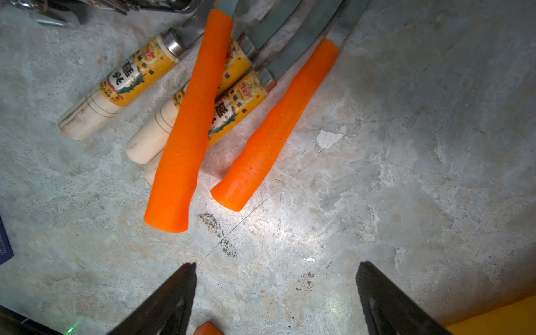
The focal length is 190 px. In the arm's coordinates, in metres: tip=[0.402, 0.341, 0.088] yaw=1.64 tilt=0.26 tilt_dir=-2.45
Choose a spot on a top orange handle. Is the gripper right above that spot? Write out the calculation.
Top orange handle: at (239, 185)
Where the gripper would land: (287, 202)
Offset right in the picture ~ -0.039 m
Offset up in the picture ~ 0.020 m
Picture right, in the arm's axes = (cos(yaw), sin(yaw)) = (cos(1.64), sin(1.64)) = (-0.069, 0.998)
Picture up, in the arm's axes = (-sin(yaw), cos(yaw)) = (-0.998, -0.069)
Move = offset right * picture right + offset up * picture up = -0.039 * (-0.069, 0.998) + 0.020 * (-0.998, -0.069) = (-0.017, -0.040) m
Target = tip + move = (0.402, 0.341) + (-0.017, -0.040) = (0.385, 0.301) m
Length of the move = sqrt((-0.017)**2 + (-0.040)**2) = 0.043 m
Lined up (within 0.02 m)? 0.043 >= 0.02, so no
